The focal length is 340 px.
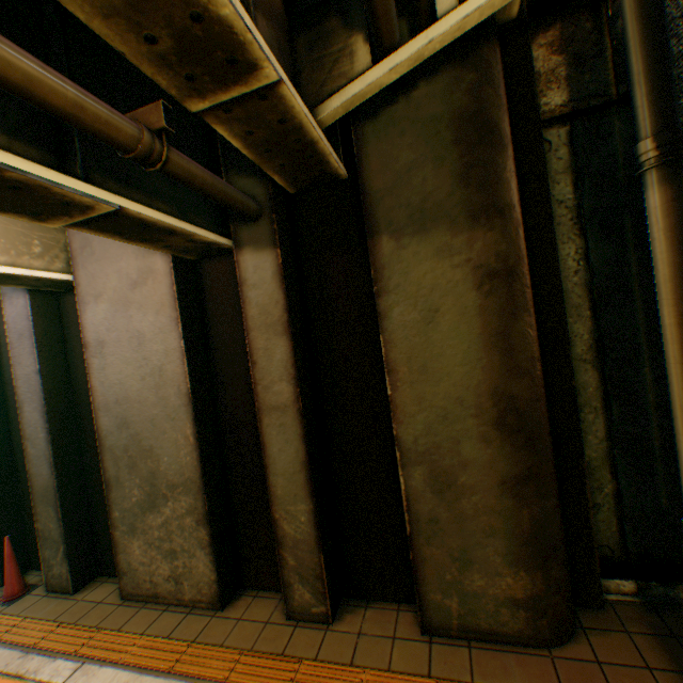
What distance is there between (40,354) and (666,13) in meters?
7.11

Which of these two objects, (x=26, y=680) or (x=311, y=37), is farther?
(x=26, y=680)

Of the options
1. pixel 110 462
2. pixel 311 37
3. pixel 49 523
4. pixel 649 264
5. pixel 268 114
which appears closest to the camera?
pixel 268 114

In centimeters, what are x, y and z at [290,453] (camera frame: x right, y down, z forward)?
(-53, 117, 360)

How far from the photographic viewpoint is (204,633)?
367 cm

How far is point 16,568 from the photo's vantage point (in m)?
4.78

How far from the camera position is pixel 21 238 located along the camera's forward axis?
4031 millimetres

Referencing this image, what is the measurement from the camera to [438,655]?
3.06m

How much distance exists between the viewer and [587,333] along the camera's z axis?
11.5 ft

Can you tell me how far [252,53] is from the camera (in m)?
1.91

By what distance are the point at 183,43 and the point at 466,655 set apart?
16.1 ft

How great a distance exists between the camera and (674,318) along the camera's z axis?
2146 mm

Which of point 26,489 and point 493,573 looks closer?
point 493,573

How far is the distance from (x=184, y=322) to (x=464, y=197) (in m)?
3.23

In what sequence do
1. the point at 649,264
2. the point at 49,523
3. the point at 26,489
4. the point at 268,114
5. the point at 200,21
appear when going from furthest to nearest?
the point at 26,489 > the point at 49,523 > the point at 649,264 > the point at 268,114 > the point at 200,21

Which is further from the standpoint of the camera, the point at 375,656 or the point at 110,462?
the point at 110,462

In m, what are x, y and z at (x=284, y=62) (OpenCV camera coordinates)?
(-0.44, -2.17, 2.65)

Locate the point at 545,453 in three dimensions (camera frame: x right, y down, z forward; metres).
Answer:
(1.82, 0.99, 3.04)

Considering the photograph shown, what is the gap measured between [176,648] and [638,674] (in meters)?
4.14

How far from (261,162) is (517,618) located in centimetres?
469

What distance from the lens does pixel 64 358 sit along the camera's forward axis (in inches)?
192

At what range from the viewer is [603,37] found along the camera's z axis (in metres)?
3.33

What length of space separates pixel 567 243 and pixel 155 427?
5052 millimetres
